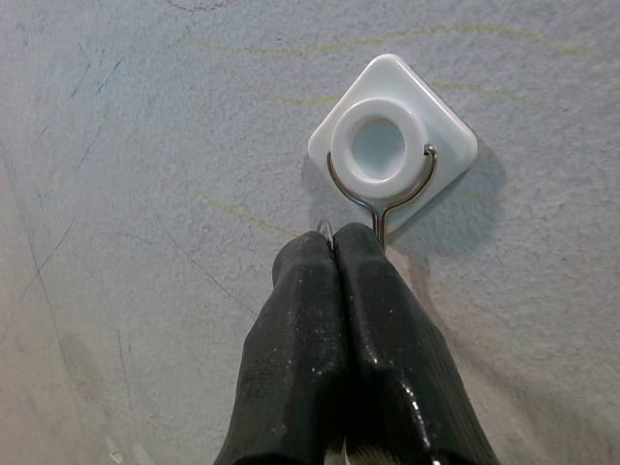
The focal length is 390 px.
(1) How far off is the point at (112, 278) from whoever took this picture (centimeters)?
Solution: Looks like 23.2 centimeters.
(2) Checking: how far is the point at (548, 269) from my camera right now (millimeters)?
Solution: Its depth is about 109 millimeters.
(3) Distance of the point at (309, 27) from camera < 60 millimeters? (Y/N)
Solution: N
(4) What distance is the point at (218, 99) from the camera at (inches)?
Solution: 6.4 inches from the camera.
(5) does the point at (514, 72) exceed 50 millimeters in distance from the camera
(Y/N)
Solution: Y
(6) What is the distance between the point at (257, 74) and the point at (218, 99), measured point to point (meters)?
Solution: That's roughly 0.023 meters.
